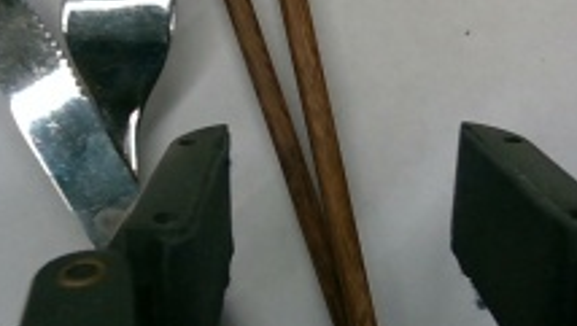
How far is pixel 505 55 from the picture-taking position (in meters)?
0.142

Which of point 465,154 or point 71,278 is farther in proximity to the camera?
point 465,154

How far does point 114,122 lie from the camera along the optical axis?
129mm

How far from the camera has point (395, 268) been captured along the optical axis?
0.138 meters

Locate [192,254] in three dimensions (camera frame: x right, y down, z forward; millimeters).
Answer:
(-12, 11, 72)

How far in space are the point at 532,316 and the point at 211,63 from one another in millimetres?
93

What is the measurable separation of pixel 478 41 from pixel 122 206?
0.093m

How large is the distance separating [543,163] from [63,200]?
105 millimetres

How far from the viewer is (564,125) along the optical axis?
14.1 centimetres

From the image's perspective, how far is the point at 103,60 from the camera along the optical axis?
0.127 metres

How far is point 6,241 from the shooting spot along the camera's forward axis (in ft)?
0.450

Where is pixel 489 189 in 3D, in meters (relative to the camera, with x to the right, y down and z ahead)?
(0.030, 0.004, 0.089)

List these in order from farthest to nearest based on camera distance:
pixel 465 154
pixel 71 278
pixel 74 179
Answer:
pixel 74 179, pixel 465 154, pixel 71 278

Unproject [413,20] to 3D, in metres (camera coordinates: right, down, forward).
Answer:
(0.031, -0.036, 0.143)

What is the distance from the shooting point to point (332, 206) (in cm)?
13.5

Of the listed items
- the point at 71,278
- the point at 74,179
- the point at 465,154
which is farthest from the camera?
the point at 74,179

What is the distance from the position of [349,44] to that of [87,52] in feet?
0.200

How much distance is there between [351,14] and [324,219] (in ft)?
0.166

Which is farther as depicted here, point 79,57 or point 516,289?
point 79,57

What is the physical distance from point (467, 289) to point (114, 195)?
0.083 m

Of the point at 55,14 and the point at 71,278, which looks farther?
the point at 55,14

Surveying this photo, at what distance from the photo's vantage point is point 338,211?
135mm

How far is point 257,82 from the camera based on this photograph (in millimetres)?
139
